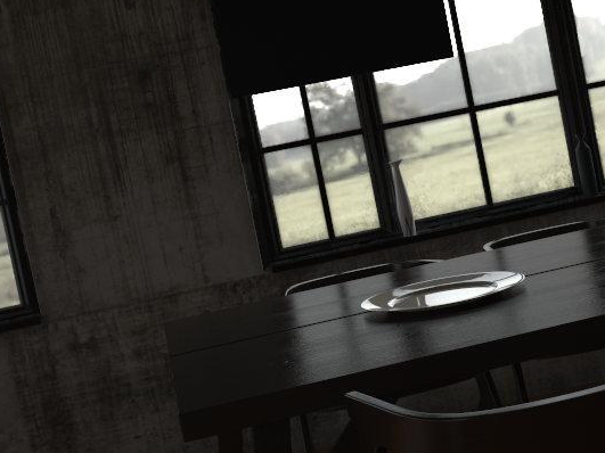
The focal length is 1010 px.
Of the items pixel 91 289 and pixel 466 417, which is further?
pixel 91 289

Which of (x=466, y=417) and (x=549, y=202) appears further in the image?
(x=549, y=202)

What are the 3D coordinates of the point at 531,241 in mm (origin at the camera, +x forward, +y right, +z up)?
(4156, 942, -63)

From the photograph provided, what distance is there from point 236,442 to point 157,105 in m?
1.94

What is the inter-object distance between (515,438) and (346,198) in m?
3.51

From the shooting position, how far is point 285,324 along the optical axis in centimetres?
332

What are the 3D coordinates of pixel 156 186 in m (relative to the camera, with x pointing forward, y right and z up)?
(5.13, -0.74, 0.21)

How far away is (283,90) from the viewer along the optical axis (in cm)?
532

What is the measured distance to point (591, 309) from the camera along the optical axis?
2.62m

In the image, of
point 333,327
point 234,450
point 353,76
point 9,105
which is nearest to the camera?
point 333,327

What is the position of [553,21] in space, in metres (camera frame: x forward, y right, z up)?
(5.51, 1.38, 1.13)

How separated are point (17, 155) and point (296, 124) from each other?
144 centimetres

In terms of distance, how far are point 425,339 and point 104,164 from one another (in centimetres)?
284

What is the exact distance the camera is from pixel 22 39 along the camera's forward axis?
5000 mm

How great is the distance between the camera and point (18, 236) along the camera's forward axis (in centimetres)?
510

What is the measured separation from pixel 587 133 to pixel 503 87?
0.54 metres

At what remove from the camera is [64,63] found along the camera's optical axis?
5.04 meters

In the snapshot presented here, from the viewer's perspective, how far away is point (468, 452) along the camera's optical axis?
1.95 m

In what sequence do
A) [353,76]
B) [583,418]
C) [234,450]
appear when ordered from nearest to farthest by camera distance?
[583,418], [234,450], [353,76]

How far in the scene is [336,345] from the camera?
2813 mm

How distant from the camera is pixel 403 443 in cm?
206

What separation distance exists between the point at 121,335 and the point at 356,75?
1.81 m

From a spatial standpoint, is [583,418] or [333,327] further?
[333,327]
